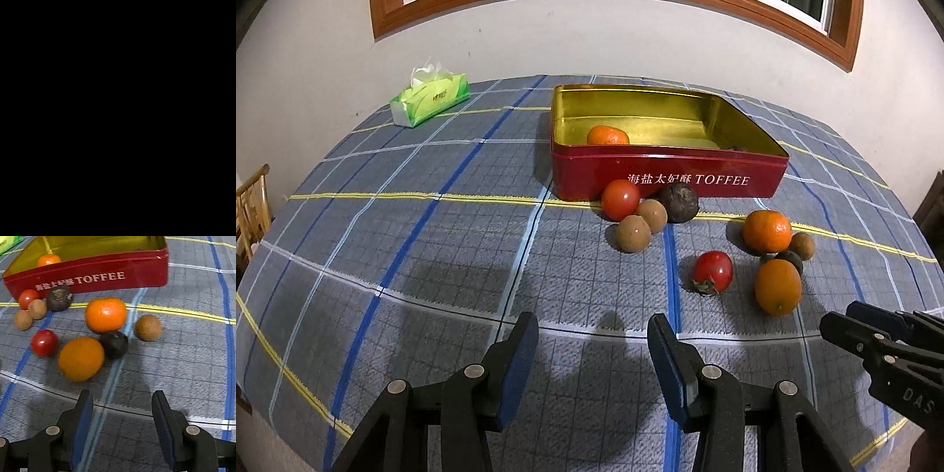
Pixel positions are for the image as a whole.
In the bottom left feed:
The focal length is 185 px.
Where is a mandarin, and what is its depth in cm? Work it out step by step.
Location: (105, 314)
Opposite edges: (85, 318), (127, 312)
Size in pixels = √((127 - 85)² + (318 - 312)²) = 42 px
True size ≈ 4.0 cm
Distance = focal length × true size / size in pixels = 185 × 4.0 / 42 = 17.6 cm
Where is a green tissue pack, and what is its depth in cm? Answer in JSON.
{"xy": [1, 243], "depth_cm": 40.9}
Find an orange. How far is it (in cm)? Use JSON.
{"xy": [81, 359], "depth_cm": 14.3}
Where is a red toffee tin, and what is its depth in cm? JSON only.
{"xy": [93, 279], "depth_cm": 21.8}
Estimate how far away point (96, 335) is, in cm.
19.0
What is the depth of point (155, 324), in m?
0.165
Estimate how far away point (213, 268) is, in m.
0.237
